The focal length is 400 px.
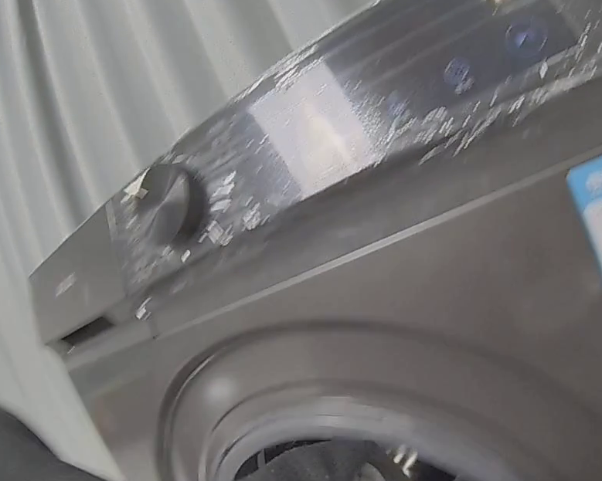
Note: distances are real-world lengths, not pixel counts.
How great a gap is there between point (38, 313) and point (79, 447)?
4.389 feet

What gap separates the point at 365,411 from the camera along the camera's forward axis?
25.4cm

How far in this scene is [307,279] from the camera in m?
0.244

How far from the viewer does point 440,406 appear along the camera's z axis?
233 millimetres

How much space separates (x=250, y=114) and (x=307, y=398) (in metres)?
0.199

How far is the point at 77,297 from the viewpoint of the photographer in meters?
0.363

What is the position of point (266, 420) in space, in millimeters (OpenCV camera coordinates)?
(-28, 139, 295)

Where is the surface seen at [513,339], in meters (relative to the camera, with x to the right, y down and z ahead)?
(0.114, 0.053, 0.196)

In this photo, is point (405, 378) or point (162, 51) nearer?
point (405, 378)

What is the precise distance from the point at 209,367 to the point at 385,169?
0.700ft

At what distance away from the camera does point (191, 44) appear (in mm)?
903

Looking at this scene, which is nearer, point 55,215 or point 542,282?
point 542,282

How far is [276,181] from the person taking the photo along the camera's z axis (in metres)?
0.235

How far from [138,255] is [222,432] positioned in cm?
16.9

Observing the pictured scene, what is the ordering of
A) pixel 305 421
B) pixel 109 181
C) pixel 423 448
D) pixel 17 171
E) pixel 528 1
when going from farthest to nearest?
pixel 17 171
pixel 109 181
pixel 305 421
pixel 423 448
pixel 528 1

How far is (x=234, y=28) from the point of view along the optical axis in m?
0.812

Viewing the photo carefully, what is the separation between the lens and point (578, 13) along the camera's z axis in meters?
0.146

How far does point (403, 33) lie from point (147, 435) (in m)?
0.414

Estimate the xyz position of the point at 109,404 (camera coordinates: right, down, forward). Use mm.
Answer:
(-208, 174, 393)

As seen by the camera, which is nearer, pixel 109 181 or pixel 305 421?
pixel 305 421

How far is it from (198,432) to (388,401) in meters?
0.193

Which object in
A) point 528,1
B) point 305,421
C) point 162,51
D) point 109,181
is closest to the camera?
point 528,1

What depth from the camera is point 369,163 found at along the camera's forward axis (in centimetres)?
20.4
